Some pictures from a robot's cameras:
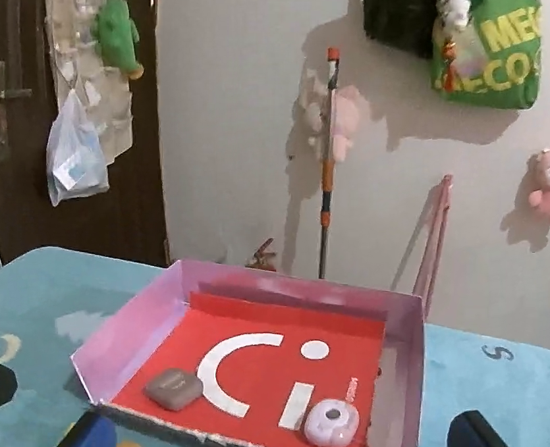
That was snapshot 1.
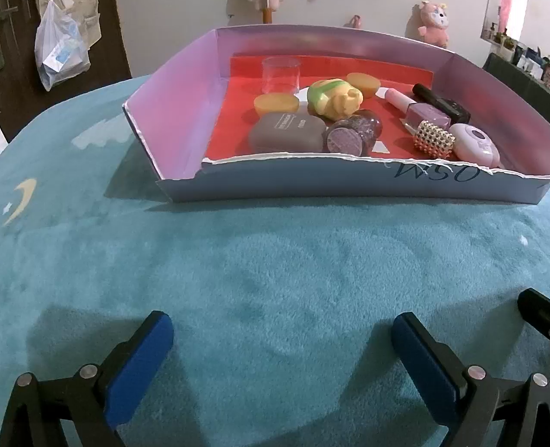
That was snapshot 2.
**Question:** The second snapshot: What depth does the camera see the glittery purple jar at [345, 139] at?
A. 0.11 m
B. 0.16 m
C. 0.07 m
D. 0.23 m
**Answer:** B

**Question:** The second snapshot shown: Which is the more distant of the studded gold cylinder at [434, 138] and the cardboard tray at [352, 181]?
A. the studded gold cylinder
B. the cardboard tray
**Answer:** A

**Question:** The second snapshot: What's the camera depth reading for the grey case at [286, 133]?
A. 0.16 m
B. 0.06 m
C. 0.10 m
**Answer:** A

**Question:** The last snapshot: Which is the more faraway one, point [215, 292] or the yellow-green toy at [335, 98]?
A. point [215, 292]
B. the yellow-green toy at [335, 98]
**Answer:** B

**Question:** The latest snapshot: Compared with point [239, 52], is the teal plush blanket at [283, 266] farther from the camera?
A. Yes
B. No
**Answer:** B

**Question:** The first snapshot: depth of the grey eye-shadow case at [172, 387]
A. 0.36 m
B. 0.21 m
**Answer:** A

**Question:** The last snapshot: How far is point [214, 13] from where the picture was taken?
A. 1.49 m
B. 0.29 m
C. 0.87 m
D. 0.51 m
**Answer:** C

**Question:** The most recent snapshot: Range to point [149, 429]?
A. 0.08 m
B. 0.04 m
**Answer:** A

